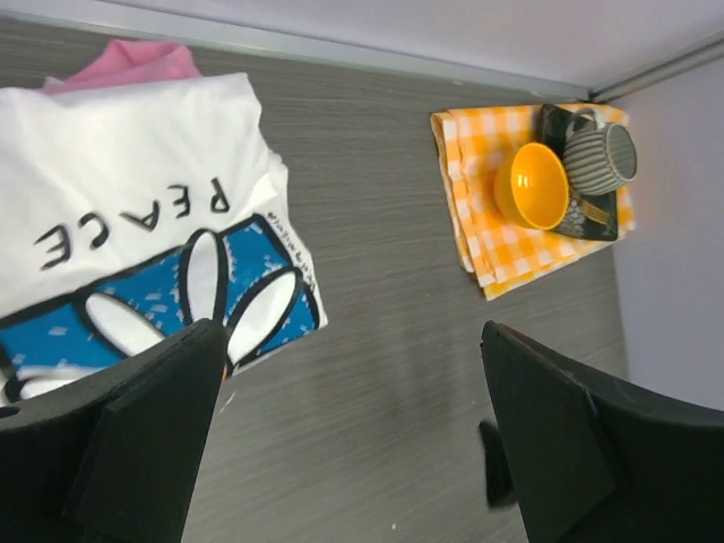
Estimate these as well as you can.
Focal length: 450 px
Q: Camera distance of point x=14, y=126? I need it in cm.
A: Approximately 25.9 cm.
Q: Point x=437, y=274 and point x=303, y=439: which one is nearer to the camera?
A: Point x=303, y=439.
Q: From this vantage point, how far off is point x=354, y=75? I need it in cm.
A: Approximately 49.9 cm.
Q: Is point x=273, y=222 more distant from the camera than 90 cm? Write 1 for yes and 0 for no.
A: 0
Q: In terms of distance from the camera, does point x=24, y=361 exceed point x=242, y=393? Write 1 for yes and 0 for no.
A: 0
